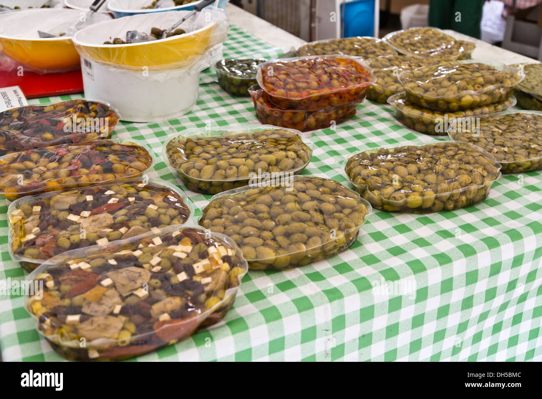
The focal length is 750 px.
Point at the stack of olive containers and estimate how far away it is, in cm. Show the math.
Position in the image: (453, 94)
Edge pixels: (394, 106), (522, 78)
Apparent size = √((522 − 394)² + (106 − 78)²) = 131 px
True size ≈ 22.7 cm
Depth = focal length × true size ÷ apparent size = 750 × 22.7 ÷ 131 = 130.0 cm
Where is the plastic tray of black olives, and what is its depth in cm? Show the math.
Position in the image: (135, 292)
Edge pixels: (32, 317), (245, 265)
Apparent size = √((245 − 32)² + (317 − 265)²) = 219 px
True size ≈ 25.8 cm
Depth = focal length × true size ÷ apparent size = 750 × 25.8 ÷ 219 = 88.4 cm
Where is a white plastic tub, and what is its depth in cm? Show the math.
Position in the image: (142, 90)
Edge pixels: (83, 83), (196, 98)
Apparent size = √((196 − 83)² + (98 − 83)²) = 114 px
True size ≈ 20.1 cm
Depth = focal length × true size ÷ apparent size = 750 × 20.1 ÷ 114 = 132.2 cm
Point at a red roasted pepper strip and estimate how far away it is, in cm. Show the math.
Position in the image: (106, 208)
Edge pixels: (90, 212), (122, 203)
Apparent size = √((122 − 90)² + (212 − 203)²) = 33 px
True size ≈ 4.4 cm
Depth = focal length × true size ÷ apparent size = 750 × 4.4 ÷ 33 = 100.0 cm
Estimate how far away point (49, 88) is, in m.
1.451
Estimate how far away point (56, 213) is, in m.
0.996
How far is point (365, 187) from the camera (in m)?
1.090
